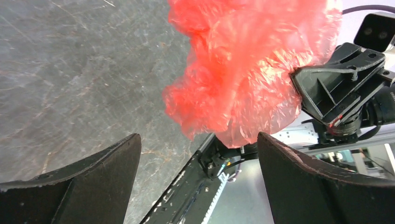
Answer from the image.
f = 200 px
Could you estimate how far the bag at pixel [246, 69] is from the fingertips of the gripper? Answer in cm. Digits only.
7.9
